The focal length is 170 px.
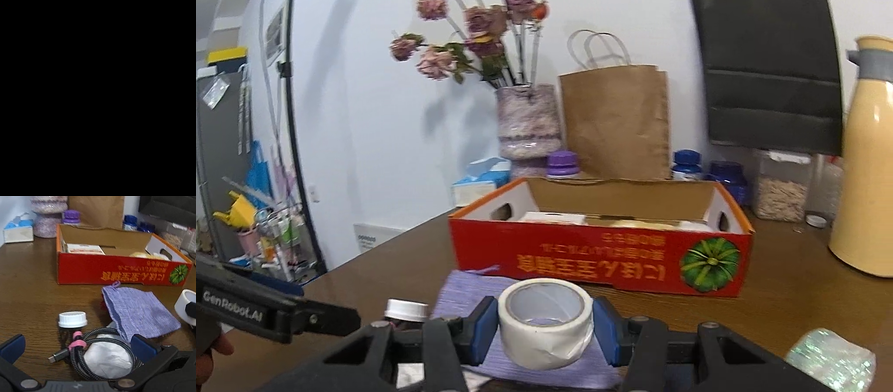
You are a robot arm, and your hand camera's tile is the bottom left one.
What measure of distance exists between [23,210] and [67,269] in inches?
18.25

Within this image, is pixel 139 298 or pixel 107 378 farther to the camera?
pixel 139 298

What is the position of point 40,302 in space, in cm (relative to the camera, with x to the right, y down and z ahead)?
(-10.1, 1.5, 27.9)

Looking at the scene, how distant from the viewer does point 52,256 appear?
42.6 cm

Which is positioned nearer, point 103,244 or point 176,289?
point 176,289

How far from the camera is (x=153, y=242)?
0.530 meters

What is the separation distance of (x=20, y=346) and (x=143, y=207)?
0.642 m

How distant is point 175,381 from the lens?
57 millimetres

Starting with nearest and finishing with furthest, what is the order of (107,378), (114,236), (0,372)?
(0,372) → (107,378) → (114,236)

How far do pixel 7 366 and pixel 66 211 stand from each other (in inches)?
21.20

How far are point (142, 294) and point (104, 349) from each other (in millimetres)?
138

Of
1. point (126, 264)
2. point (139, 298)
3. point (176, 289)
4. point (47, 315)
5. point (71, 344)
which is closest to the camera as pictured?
point (71, 344)

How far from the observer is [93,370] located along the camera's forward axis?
17.7 cm

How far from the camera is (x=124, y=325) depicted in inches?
8.48

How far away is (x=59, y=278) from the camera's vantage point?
1.041ft

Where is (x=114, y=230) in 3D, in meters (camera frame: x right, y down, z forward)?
(0.055, -0.203, 0.503)

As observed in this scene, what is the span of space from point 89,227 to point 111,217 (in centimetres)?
13.0

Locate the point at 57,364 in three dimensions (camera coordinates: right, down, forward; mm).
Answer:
(-49, 89, 191)

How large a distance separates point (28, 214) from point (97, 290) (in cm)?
46.8

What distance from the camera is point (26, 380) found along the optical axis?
57 mm

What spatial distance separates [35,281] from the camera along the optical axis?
1.076 feet

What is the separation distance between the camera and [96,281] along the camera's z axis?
0.339 metres

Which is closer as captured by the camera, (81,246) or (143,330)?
(143,330)
